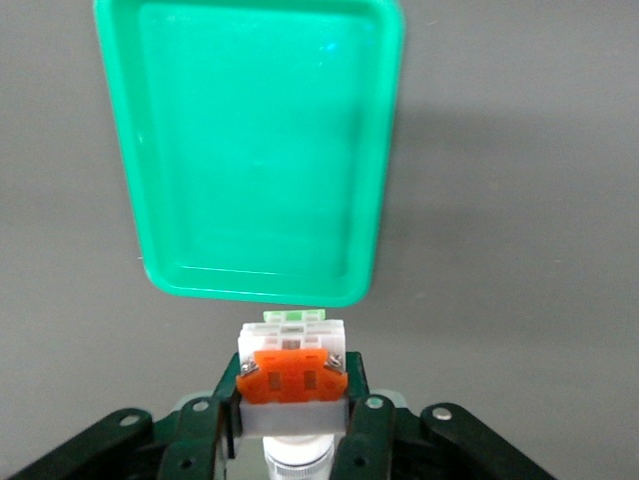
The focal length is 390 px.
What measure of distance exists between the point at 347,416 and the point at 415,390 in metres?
0.491

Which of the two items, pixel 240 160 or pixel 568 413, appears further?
pixel 568 413

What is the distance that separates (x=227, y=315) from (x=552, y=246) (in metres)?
0.416

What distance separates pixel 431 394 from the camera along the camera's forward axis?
0.580 m

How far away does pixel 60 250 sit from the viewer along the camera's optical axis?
19.11 inches

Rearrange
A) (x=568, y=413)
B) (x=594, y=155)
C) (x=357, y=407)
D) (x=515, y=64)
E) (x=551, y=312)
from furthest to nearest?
(x=568, y=413), (x=551, y=312), (x=594, y=155), (x=515, y=64), (x=357, y=407)

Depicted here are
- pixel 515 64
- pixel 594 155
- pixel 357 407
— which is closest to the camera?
pixel 357 407

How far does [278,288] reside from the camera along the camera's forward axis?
477mm

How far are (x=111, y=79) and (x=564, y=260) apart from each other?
1.716 ft

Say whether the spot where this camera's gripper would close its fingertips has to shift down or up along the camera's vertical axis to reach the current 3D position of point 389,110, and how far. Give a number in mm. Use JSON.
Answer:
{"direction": "up", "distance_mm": 187}

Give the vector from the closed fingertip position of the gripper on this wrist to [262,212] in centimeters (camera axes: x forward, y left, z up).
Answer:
(28.1, 5.9, 9.9)

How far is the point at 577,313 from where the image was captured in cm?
49.5

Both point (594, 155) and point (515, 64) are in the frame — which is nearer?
point (515, 64)

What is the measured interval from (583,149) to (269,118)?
0.324 m

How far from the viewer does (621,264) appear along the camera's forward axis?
457 millimetres

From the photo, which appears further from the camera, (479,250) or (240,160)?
(479,250)

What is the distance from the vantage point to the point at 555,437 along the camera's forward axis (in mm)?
615

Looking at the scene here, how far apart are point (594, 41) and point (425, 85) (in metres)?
0.152

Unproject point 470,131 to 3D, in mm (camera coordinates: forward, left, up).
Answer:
(391, -150, 114)

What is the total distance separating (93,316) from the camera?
0.536 metres

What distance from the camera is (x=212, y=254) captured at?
476 millimetres

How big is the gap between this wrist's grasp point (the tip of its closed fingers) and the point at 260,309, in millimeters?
359

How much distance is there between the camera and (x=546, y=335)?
0.515 meters

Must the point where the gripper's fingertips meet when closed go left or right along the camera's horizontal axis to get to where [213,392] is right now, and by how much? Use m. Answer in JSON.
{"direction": "left", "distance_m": 0.026}

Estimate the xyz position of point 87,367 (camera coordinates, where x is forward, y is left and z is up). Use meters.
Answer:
(0.587, 0.360, -0.188)

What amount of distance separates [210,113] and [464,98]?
0.835 ft

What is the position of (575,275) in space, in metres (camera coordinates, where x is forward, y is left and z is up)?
(0.468, -0.309, -0.038)
